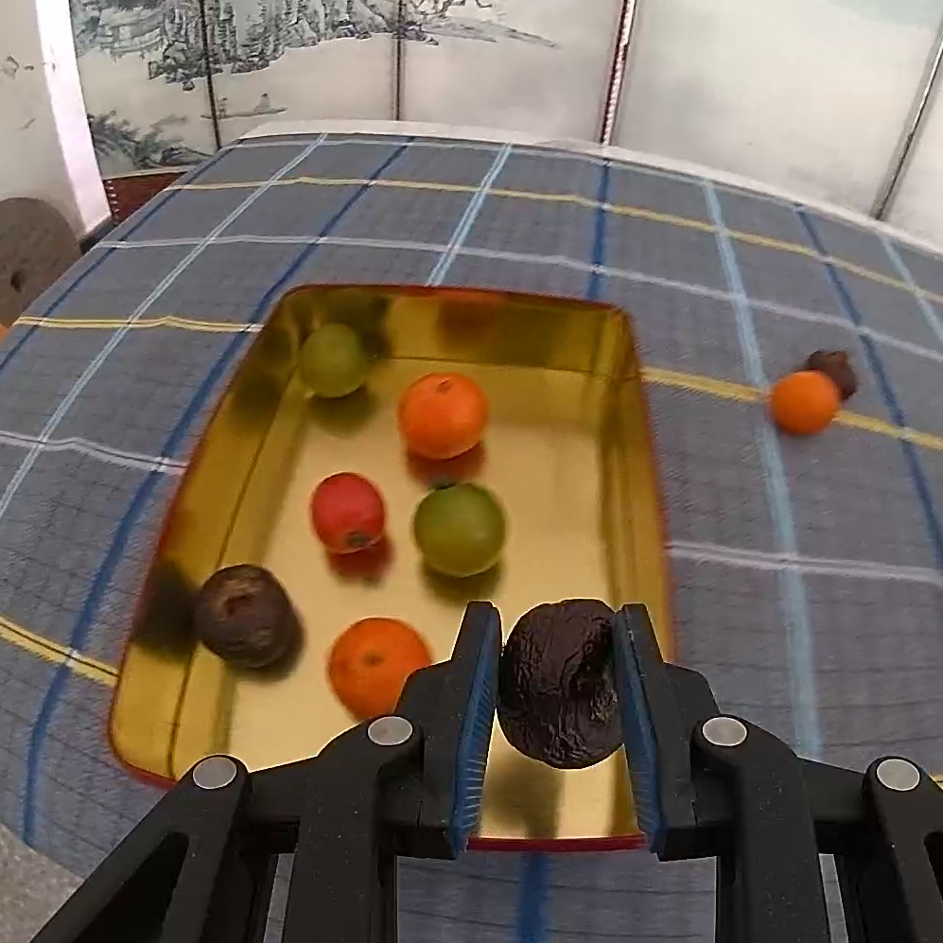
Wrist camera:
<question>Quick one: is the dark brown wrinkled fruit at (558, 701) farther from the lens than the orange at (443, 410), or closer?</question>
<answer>Closer.</answer>
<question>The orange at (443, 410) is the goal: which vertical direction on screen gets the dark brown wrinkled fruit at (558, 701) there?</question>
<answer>Up.</answer>
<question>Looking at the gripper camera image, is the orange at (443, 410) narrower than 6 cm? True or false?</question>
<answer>True.</answer>
